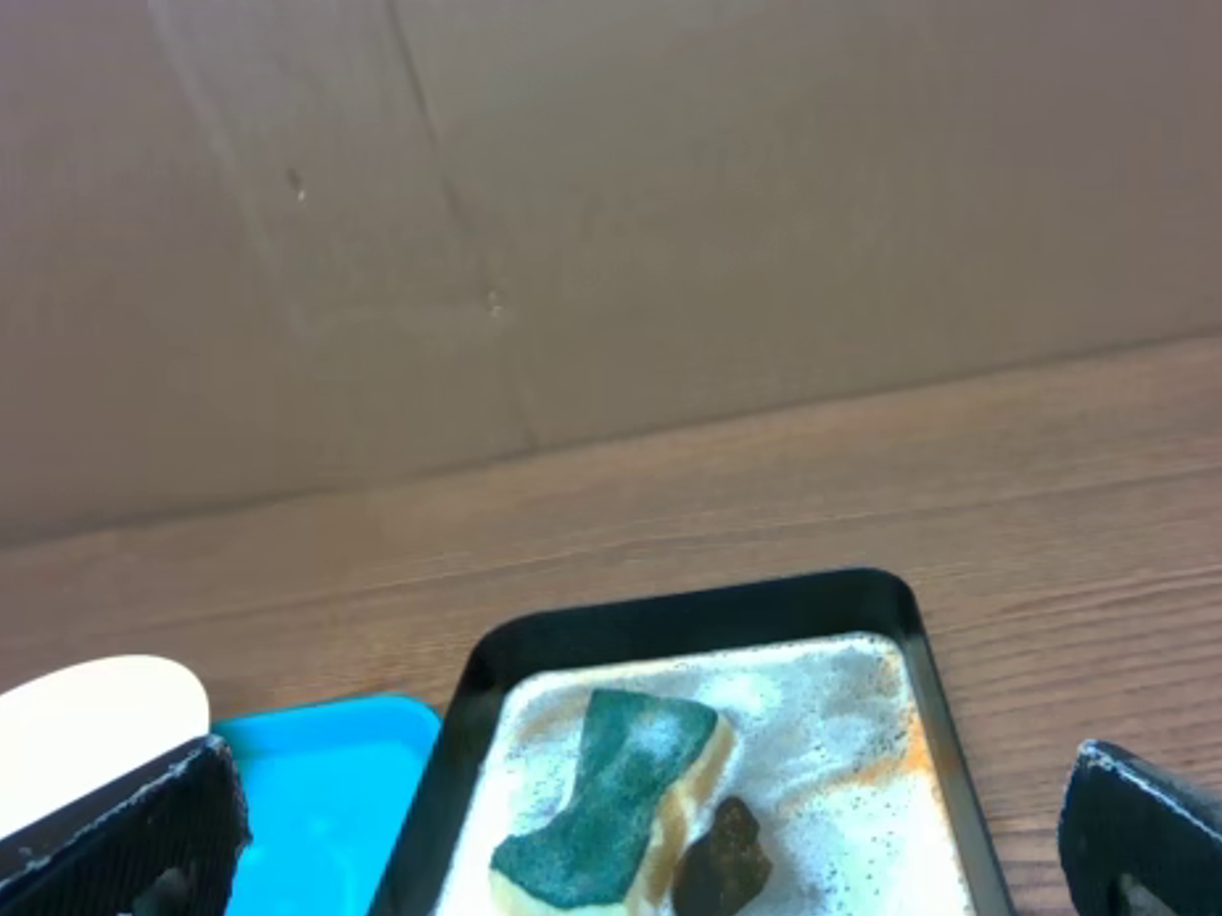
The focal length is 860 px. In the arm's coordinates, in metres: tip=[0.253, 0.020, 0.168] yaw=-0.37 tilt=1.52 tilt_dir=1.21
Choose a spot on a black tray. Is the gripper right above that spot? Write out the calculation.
Black tray: at (816, 605)
Spot straight below the gripper: below the picture
Gap right in the picture: about 0.036 m
Gap up in the picture: about 0.231 m
Picture right, in the arm's axes = (cos(yaw), sin(yaw)) = (cos(-0.37), sin(-0.37)) = (0.932, -0.362)
Picture up, in the arm's axes = (-sin(yaw), cos(yaw)) = (0.362, 0.932)
Move = gap right * picture right + gap up * picture up = 0.036 * (0.932, -0.362) + 0.231 * (0.362, 0.932) = (0.117, 0.202) m
New position = tip + move = (0.253, 0.020) + (0.117, 0.202) = (0.370, 0.222) m
Distance to move = sqrt(0.117^2 + 0.202^2) = 0.233 m
Lined up (within 0.02 m)? 0.233 >= 0.02, so no
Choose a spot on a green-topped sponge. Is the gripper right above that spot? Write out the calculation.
Green-topped sponge: at (581, 875)
Spot straight below the gripper: below the picture
Gap right in the picture: about -0.056 m
Gap up in the picture: about 0.109 m
Picture right, in the arm's axes = (cos(yaw), sin(yaw)) = (cos(-0.37), sin(-0.37)) = (0.932, -0.362)
Picture up, in the arm's axes = (-sin(yaw), cos(yaw)) = (0.362, 0.932)
Move = gap right * picture right + gap up * picture up = -0.056 * (0.932, -0.362) + 0.109 * (0.362, 0.932) = (-0.013, 0.122) m
New position = tip + move = (0.253, 0.020) + (-0.013, 0.122) = (0.240, 0.142) m
Distance to move = sqrt((-0.013)^2 + 0.122^2) = 0.123 m
Lined up (within 0.02 m)? 0.123 >= 0.02, so no
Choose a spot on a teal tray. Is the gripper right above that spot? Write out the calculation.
Teal tray: at (328, 756)
Spot straight below the gripper: below the picture
Gap right in the picture: about -0.192 m
Gap up in the picture: about 0.215 m
Picture right, in the arm's axes = (cos(yaw), sin(yaw)) = (cos(-0.37), sin(-0.37)) = (0.932, -0.362)
Picture up, in the arm's axes = (-sin(yaw), cos(yaw)) = (0.362, 0.932)
Move = gap right * picture right + gap up * picture up = -0.192 * (0.932, -0.362) + 0.215 * (0.362, 0.932) = (-0.101, 0.270) m
New position = tip + move = (0.253, 0.020) + (-0.101, 0.270) = (0.152, 0.290) m
Distance to move = sqrt((-0.101)^2 + 0.270^2) = 0.288 m
Lined up (within 0.02 m)? 0.288 >= 0.02, so no
